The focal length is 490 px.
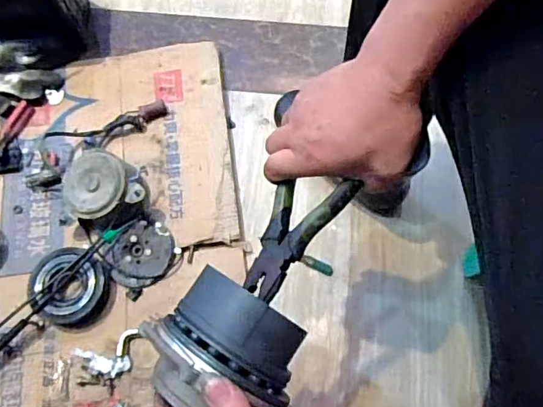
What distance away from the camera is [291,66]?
84.6 cm

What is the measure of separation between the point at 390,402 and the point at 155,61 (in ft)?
2.11

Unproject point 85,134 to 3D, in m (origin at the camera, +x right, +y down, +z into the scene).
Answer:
(-0.300, -0.110, 0.781)

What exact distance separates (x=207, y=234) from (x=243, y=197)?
0.10 m

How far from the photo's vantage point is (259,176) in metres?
0.78

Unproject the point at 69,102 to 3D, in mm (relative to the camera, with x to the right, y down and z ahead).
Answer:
(-341, -171, 819)

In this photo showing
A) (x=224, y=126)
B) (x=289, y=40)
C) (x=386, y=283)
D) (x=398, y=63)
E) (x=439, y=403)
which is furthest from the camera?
(x=289, y=40)

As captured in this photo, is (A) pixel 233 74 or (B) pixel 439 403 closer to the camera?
(B) pixel 439 403

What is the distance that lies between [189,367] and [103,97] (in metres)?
0.62

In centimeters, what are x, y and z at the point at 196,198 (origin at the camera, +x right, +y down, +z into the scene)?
(-11.4, -0.7, 74.1)

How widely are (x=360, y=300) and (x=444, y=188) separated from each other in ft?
0.76

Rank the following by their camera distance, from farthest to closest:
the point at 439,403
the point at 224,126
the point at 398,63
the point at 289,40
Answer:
the point at 289,40 > the point at 224,126 > the point at 439,403 > the point at 398,63

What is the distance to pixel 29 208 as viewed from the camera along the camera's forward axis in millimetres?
750

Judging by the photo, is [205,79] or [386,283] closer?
[386,283]

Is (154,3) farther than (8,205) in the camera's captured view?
Yes

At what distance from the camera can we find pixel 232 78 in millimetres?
839

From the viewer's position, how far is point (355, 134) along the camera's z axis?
13.73 inches

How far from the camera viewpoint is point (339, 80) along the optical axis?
36.2 centimetres

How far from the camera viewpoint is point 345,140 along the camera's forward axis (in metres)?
0.35

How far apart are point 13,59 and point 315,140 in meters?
0.66

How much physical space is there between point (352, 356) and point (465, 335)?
0.509ft

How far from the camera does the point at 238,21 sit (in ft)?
2.91

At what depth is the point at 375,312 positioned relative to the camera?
0.69 metres
